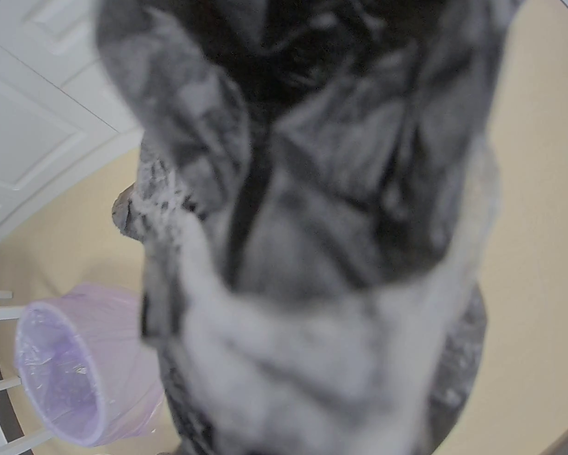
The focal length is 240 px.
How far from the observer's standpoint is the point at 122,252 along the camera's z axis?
1.347 ft

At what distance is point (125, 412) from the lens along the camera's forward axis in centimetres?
22.7

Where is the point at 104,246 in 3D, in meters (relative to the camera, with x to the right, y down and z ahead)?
(-0.371, 0.040, 0.414)

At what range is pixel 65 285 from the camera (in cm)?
41.1

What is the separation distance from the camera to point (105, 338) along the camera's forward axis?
0.257m

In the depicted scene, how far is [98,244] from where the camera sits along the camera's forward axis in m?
0.416

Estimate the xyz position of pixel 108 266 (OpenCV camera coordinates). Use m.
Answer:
(-0.355, 0.081, 0.407)

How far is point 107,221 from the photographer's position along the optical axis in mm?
423

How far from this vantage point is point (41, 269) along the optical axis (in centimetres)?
42.2

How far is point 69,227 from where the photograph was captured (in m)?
0.430

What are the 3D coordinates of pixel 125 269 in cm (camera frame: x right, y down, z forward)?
(-31.0, 8.4, 40.6)

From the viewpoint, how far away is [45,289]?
410mm
